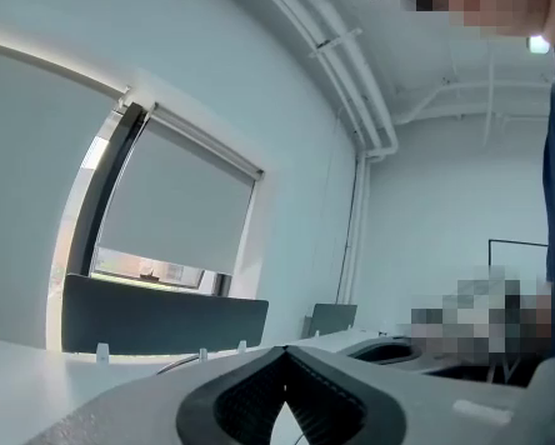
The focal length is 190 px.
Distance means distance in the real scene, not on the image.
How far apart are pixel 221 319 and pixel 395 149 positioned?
2409 millimetres

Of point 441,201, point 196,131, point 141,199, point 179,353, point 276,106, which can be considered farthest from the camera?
point 441,201

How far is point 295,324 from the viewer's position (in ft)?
3.86

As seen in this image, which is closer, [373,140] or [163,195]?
[163,195]

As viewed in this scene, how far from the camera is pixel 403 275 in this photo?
1.61 m

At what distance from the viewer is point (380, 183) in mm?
2128

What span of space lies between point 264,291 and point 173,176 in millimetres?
756

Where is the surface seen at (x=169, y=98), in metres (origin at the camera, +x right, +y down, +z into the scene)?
(-0.483, -0.574, 0.740)

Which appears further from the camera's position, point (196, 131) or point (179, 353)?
point (196, 131)

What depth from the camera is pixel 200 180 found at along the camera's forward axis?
3.184 ft

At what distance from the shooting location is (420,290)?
145.8cm

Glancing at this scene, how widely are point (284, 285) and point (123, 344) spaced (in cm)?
87.6

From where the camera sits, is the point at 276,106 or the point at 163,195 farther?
the point at 276,106

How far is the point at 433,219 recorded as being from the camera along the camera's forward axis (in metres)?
1.63

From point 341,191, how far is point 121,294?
1808 millimetres

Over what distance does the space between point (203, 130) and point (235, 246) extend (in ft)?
2.19

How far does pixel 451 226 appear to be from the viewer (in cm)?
148.8

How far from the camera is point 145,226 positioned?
0.76 m

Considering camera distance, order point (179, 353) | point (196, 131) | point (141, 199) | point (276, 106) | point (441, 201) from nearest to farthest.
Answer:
point (179, 353), point (141, 199), point (196, 131), point (276, 106), point (441, 201)

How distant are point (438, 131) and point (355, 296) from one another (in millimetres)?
2345

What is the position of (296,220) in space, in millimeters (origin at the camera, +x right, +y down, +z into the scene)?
(128, -14, 1249)

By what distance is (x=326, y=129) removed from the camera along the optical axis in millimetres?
1650

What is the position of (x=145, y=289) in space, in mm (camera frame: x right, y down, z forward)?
(-431, 201, 519)
